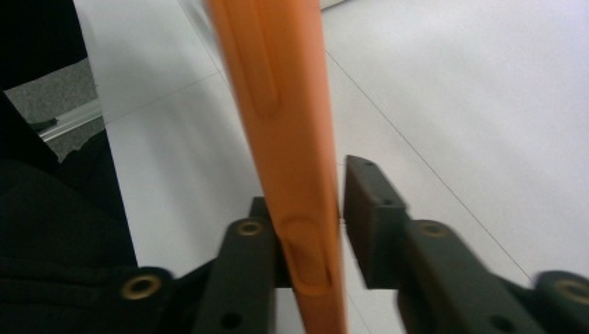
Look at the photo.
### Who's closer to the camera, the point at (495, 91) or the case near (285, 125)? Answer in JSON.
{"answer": "case near (285, 125)"}

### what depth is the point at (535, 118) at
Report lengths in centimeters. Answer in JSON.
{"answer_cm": 21.5}

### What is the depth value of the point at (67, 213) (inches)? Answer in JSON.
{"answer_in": 8.7}

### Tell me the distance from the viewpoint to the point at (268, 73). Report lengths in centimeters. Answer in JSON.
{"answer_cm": 5.0}

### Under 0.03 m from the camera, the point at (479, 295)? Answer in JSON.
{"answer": false}

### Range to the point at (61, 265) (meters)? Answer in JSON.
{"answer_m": 0.187}

